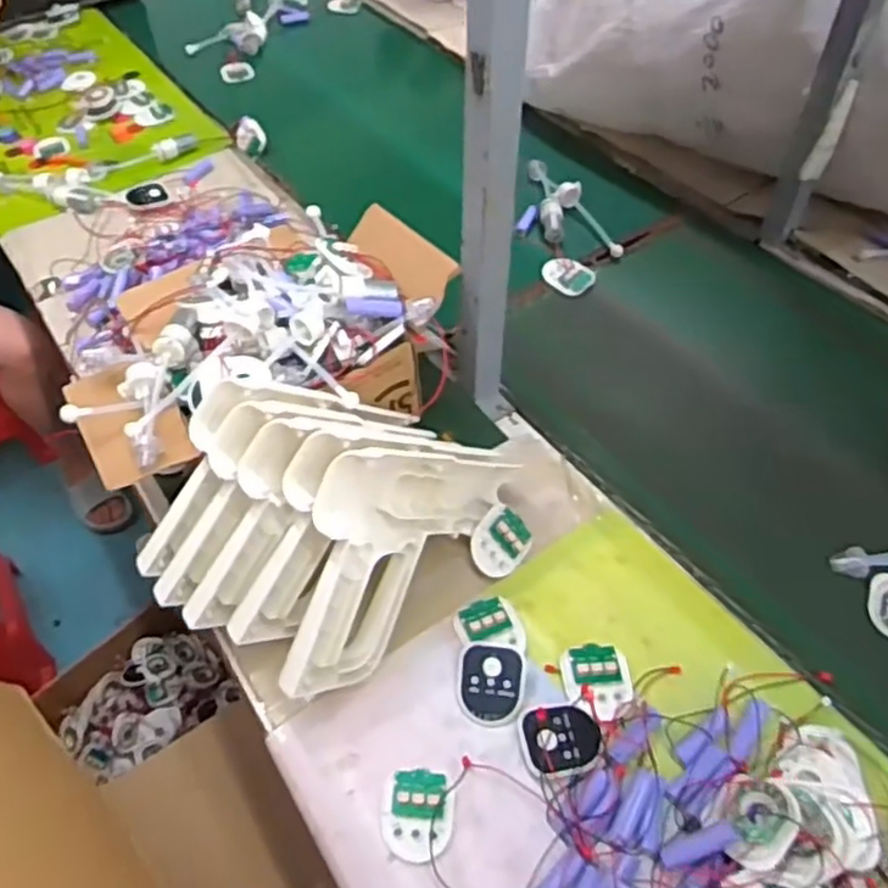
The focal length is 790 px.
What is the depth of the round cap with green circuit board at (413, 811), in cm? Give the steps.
Opposite edges: (417, 768), (417, 864)
Real size ≈ 6.5 cm
Size in pixels = 864 - 768 = 96 px
Distance from the camera = focal length * real size / size in pixels = 790 * 6.5 / 96 = 53.5 cm
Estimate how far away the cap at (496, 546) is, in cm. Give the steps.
Opposite edges: (520, 516), (478, 571)
Real size ≈ 5.7 cm
Size in pixels = sqrt((520 - 478)^2 + (571 - 516)^2) = 69 px
Distance from the camera = focal length * real size / size in pixels = 790 * 5.7 / 69 = 65.3 cm
